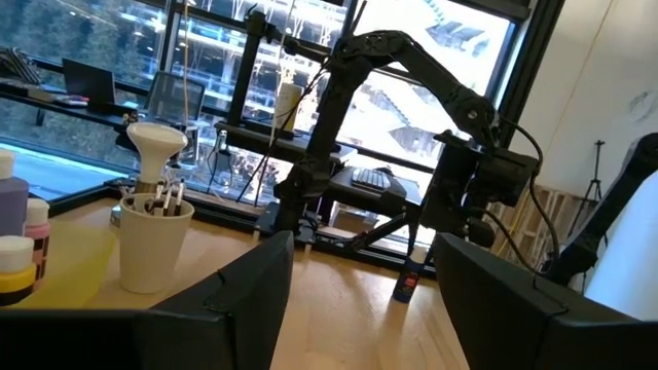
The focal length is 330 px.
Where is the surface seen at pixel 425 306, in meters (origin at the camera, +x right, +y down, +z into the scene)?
(0.164, 0.210, 0.587)

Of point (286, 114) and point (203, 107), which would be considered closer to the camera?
point (286, 114)

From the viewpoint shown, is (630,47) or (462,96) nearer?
(462,96)

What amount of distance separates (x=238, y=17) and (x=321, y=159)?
3038mm

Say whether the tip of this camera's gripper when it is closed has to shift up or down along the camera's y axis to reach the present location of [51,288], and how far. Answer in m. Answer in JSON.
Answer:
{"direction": "down", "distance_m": 0.069}

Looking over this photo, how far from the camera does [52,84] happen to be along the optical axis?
2.188 metres

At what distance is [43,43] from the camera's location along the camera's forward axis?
303.7 centimetres

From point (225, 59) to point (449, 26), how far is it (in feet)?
7.229

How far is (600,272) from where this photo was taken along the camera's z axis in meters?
2.855

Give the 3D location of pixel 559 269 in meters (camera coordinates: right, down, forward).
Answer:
(0.481, 0.172, 0.696)

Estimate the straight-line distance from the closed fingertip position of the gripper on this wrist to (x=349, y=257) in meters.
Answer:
0.603

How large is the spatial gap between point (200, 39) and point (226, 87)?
496 mm

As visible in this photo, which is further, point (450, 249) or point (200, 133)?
point (200, 133)

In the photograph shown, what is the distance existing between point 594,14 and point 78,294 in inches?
152.12

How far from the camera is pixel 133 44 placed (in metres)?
3.083

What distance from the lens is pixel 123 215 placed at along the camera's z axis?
38.0 cm

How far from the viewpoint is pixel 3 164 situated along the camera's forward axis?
0.918ft

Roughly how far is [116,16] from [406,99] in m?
2.821

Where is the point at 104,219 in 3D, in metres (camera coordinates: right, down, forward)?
(-0.391, 0.054, 0.566)

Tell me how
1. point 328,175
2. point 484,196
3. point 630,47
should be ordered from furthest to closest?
point 630,47 → point 328,175 → point 484,196

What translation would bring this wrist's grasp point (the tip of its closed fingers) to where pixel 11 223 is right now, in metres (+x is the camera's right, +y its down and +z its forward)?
(-0.290, 0.012, 0.178)

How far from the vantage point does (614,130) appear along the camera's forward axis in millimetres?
3044

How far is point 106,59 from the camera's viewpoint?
10.131 ft

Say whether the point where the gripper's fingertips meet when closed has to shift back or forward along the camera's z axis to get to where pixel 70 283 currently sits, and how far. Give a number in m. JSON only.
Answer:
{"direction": "forward", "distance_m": 0.210}

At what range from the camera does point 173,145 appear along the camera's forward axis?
55.3 cm

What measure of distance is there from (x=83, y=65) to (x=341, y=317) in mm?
2377

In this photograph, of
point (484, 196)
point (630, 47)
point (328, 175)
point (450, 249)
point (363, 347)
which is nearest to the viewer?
point (450, 249)
